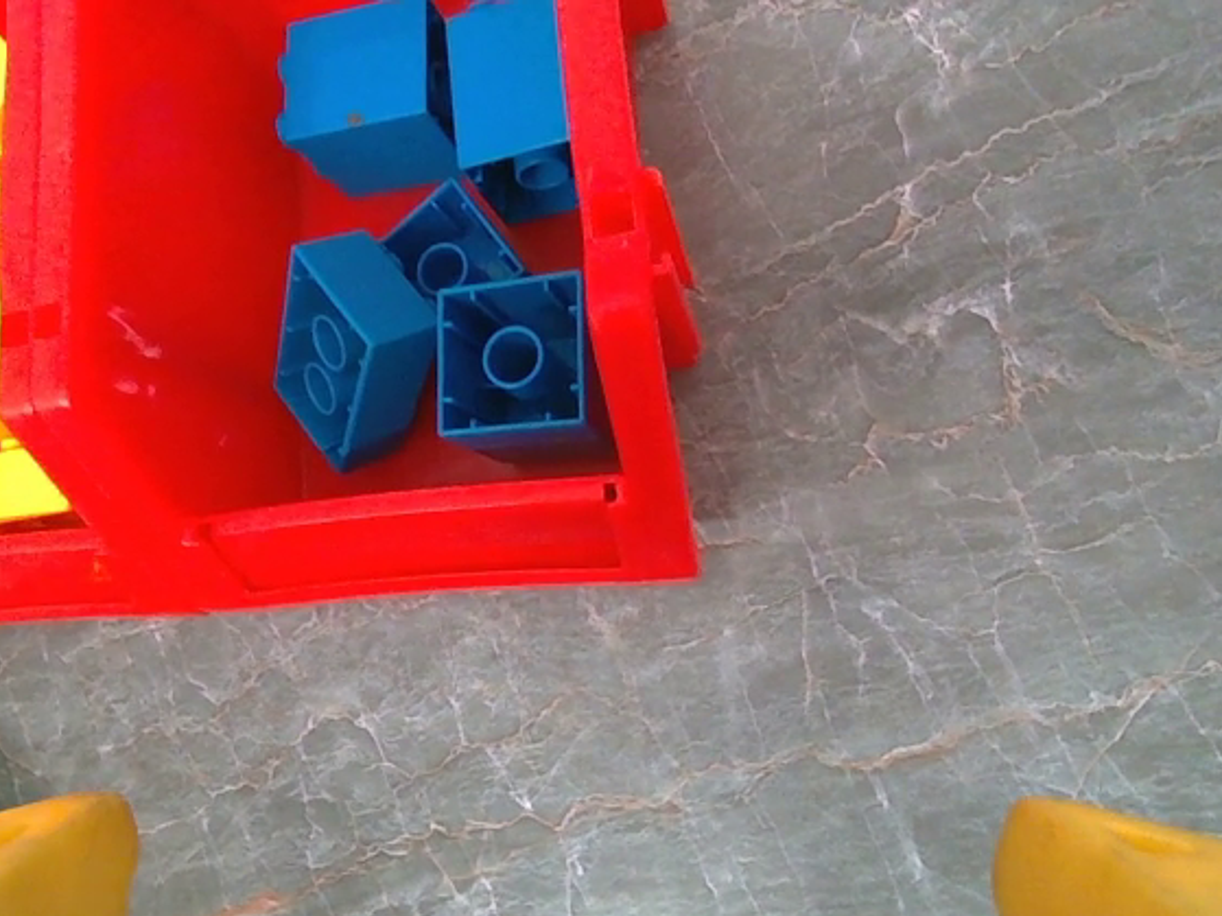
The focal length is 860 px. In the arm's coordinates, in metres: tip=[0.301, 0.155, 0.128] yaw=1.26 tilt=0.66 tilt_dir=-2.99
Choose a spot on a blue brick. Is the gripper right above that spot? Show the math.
Blue brick: at (521, 398)
Where the gripper would land: (723, 726)
Error right in the picture: about -0.034 m
Error up in the picture: about 0.070 m
Picture right, in the arm's axes = (cos(yaw), sin(yaw)) = (cos(1.26), sin(1.26)) = (0.306, 0.952)
Picture up, in the arm's axes = (-sin(yaw), cos(yaw)) = (-0.952, 0.306)
Move = error right * picture right + error up * picture up = -0.034 * (0.306, 0.952) + 0.070 * (-0.952, 0.306) = (-0.077, -0.011) m
New position = tip + move = (0.301, 0.155) + (-0.077, -0.011) = (0.224, 0.144) m
Distance to move = sqrt((-0.077)^2 + (-0.011)^2) = 0.078 m
Lined up (within 0.02 m)? 0.078 >= 0.02, so no
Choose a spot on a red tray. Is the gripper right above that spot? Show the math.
Red tray: at (156, 202)
Where the gripper would land: (723, 726)
Error right in the picture: about -0.112 m
Error up in the picture: about 0.115 m
Picture right, in the arm's axes = (cos(yaw), sin(yaw)) = (cos(1.26), sin(1.26)) = (0.306, 0.952)
Picture up, in the arm's axes = (-sin(yaw), cos(yaw)) = (-0.952, 0.306)
Move = error right * picture right + error up * picture up = -0.112 * (0.306, 0.952) + 0.115 * (-0.952, 0.306) = (-0.144, -0.071) m
New position = tip + move = (0.301, 0.155) + (-0.144, -0.071) = (0.157, 0.084) m
Distance to move = sqrt((-0.144)^2 + (-0.071)^2) = 0.161 m
Lined up (within 0.02 m)? 0.161 >= 0.02, so no
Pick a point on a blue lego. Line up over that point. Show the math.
Blue lego: at (361, 329)
Where the gripper would land: (723, 726)
Error right in the picture: about -0.065 m
Error up in the picture: about 0.085 m
Picture right, in the arm's axes = (cos(yaw), sin(yaw)) = (cos(1.26), sin(1.26)) = (0.306, 0.952)
Picture up, in the arm's axes = (-sin(yaw), cos(yaw)) = (-0.952, 0.306)
Move = error right * picture right + error up * picture up = -0.065 * (0.306, 0.952) + 0.085 * (-0.952, 0.306) = (-0.101, -0.036) m
New position = tip + move = (0.301, 0.155) + (-0.101, -0.036) = (0.200, 0.119) m
Distance to move = sqrt((-0.101)^2 + (-0.036)^2) = 0.107 m
Lined up already (within 0.02 m)? 0.107 >= 0.02, so no
